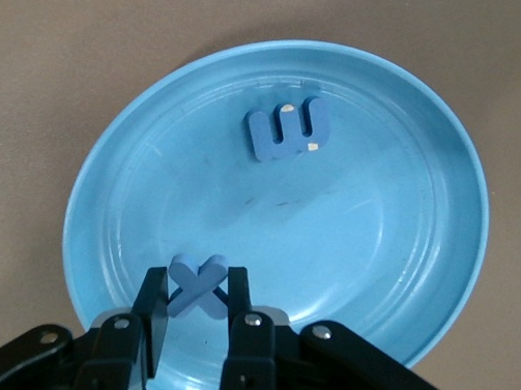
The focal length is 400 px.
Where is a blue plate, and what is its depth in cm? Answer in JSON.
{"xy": [359, 232], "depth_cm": 20.9}
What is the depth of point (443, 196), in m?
0.197
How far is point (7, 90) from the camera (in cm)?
18.1
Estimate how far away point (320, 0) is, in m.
0.180
